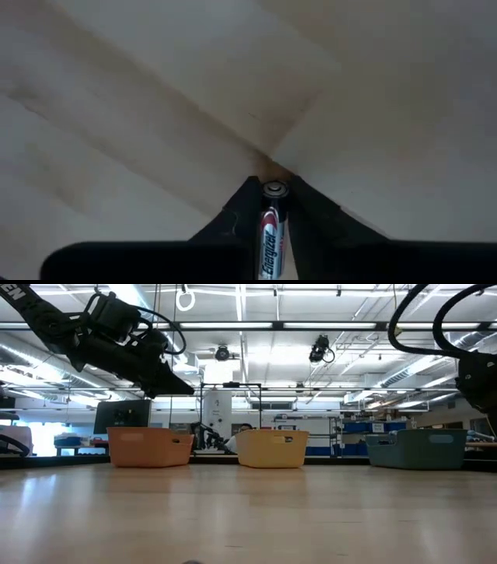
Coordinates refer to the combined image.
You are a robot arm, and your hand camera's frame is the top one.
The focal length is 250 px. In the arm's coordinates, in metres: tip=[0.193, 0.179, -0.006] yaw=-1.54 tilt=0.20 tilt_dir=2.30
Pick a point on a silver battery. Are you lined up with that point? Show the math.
Silver battery: pixel (270, 228)
Spot straight below the gripper: (274, 184)
Error right in the picture: about 0.000 m
Error up in the picture: about -0.008 m
Picture right, in the arm's axes = (cos(yaw), sin(yaw)) = (cos(-1.54), sin(-1.54)) = (0.031, -1.000)
Picture up, in the arm's axes = (-sin(yaw), cos(yaw)) = (1.000, 0.031)
Move = error right * picture right + error up * picture up = 0.000 * (0.031, -1.000) + (-0.008) * (1.000, 0.031) = (-0.008, 0.000) m
New position = tip + move = (0.193, 0.179) + (-0.008, 0.000) = (0.185, 0.179) m
Distance to move = sqrt((-0.008)^2 + 0.000^2) = 0.008 m
Lined up (within 0.02 m)? 0.008 < 0.02, so yes
